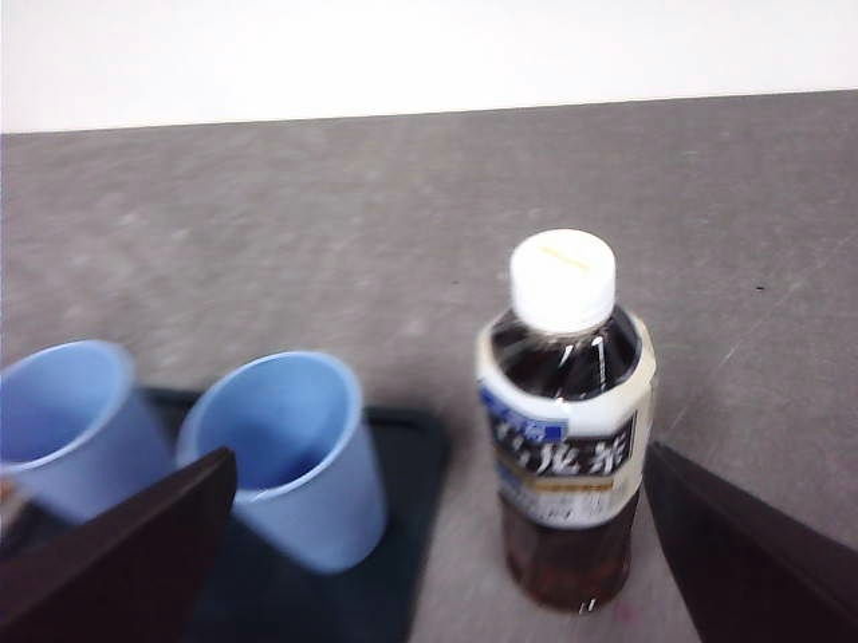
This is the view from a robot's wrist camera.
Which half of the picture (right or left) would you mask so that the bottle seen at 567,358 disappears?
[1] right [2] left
[1]

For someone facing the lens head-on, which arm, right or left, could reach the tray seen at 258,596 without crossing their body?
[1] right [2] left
[1]

